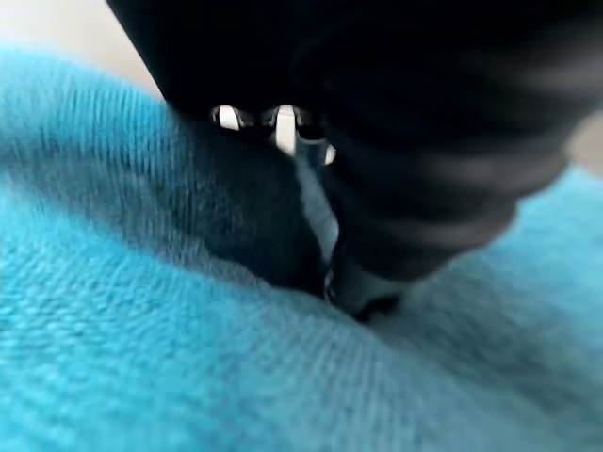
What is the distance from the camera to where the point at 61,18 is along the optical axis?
0.588 ft

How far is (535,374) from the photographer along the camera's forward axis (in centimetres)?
9.0

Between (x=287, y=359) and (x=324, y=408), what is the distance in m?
0.014

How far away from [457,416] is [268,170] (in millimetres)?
95

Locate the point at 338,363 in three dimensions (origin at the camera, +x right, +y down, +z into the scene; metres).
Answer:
(0.008, 0.032, 0.079)

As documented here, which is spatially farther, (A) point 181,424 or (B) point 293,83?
(B) point 293,83

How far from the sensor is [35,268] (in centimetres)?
7.4

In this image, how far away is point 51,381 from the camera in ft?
0.173

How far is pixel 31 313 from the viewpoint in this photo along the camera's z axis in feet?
0.209

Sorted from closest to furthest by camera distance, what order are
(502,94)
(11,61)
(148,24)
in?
1. (502,94)
2. (148,24)
3. (11,61)

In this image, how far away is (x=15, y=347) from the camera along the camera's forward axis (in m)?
0.055

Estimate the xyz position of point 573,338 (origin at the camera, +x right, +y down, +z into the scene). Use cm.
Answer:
(8.6, 3.1, 9.5)

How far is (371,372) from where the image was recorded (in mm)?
80

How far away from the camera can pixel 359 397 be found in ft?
0.235

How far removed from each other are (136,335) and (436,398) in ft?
0.252

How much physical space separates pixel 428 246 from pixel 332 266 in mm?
36

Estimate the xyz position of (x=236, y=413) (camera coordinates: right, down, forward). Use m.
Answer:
(-0.014, 0.034, 0.059)

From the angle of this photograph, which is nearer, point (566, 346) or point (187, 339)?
point (187, 339)

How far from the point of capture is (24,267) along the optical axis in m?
0.073

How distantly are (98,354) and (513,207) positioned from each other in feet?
0.299

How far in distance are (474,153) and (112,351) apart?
8.0cm

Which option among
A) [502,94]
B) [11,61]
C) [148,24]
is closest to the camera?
[502,94]

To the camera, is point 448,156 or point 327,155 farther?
point 327,155
